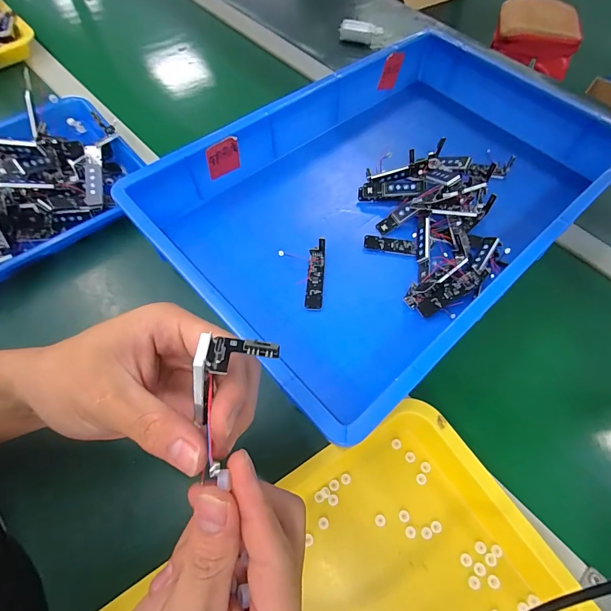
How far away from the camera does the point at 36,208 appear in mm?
440

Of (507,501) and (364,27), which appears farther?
(364,27)

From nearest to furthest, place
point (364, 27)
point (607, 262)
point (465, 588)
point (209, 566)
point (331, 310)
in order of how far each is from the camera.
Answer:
point (209, 566) → point (465, 588) → point (331, 310) → point (607, 262) → point (364, 27)

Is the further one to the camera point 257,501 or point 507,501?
point 507,501

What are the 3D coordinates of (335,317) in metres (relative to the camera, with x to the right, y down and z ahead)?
(0.034, 0.013, 0.398)

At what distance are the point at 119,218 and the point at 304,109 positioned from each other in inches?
11.17

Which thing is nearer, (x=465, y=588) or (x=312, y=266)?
(x=465, y=588)

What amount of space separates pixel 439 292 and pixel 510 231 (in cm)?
16.2

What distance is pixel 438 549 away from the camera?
0.930 ft

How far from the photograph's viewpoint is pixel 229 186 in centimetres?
49.0

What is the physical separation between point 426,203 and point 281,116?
223 mm

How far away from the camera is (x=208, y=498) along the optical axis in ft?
0.45

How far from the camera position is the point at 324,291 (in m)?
0.41

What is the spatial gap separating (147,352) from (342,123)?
0.51 meters

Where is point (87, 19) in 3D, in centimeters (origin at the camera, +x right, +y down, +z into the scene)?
(-120.1, -158.0, 210.6)

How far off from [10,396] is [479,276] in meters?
0.41

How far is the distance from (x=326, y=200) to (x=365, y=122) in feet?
0.61

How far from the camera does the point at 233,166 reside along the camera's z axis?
1.566 feet

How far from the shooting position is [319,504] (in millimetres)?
303

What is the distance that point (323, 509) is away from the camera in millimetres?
302

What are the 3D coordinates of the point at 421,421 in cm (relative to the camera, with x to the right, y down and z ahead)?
(11.1, 11.0, 32.9)

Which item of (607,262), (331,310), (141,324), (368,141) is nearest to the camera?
(141,324)

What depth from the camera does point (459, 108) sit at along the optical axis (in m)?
0.58
